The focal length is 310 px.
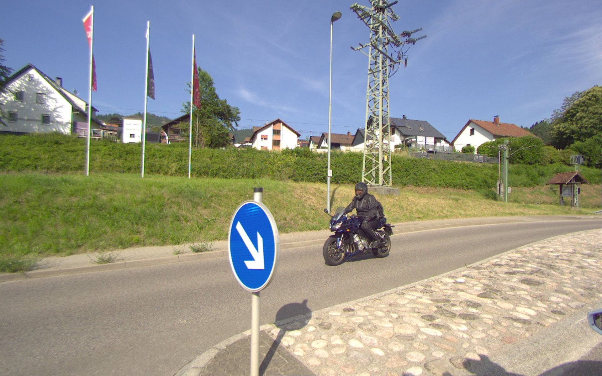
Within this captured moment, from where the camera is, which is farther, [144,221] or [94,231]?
[144,221]

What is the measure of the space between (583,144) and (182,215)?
68276 mm

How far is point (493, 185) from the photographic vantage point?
141 ft

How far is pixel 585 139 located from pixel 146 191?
7265 cm

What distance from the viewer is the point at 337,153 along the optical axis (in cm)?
4286

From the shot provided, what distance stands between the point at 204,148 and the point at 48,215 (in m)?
30.5

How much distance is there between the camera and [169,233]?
798 centimetres

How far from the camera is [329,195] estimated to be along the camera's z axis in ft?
47.1

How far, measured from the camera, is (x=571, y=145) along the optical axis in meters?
54.8

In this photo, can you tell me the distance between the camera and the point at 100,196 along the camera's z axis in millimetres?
8527

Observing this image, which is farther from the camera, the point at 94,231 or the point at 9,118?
the point at 9,118

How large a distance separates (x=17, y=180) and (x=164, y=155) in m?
27.2

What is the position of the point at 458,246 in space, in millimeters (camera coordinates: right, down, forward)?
(4098, 1416, 8155)

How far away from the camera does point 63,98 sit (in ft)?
133

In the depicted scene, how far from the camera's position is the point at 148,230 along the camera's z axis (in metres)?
7.90

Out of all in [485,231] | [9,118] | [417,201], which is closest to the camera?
[485,231]

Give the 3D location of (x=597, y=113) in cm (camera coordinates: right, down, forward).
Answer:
(5138, -1288, 5392)

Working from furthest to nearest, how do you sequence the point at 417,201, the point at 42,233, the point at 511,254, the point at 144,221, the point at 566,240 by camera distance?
the point at 417,201 → the point at 566,240 → the point at 144,221 → the point at 42,233 → the point at 511,254

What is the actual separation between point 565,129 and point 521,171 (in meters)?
18.6

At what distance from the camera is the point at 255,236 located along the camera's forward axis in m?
8.03

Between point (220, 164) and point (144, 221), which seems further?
point (220, 164)

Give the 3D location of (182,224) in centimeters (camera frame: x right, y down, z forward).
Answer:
(-336, 91, 856)

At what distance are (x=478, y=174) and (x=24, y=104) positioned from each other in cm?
6155
